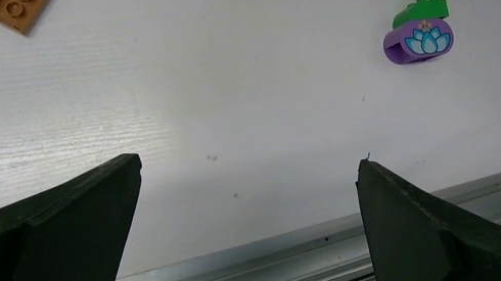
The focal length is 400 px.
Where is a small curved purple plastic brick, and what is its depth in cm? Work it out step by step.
Position in the image: (420, 40)
Edge pixels: (383, 47), (451, 34)
Size in pixels = √((451 - 383)² + (47 - 34)²) = 69 px
Real size ≈ 6.9 cm
Depth = focal length · real size / size in pixels = 400 · 6.9 / 69 = 40.0 cm
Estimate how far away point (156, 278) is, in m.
0.345
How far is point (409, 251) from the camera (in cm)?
9.7
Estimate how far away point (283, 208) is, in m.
0.377
